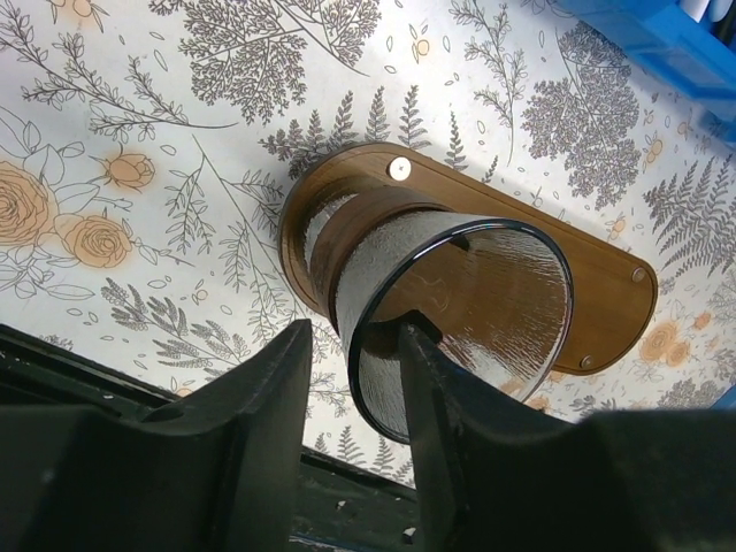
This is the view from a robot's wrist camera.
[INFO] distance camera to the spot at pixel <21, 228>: 0.207m.
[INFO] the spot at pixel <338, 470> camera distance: 0.343m.
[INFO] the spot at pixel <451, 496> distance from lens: 0.068m.
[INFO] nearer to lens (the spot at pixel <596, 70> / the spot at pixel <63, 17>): The spot at pixel <63, 17>.
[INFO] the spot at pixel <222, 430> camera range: 0.062m.
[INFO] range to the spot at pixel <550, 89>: 0.273m.
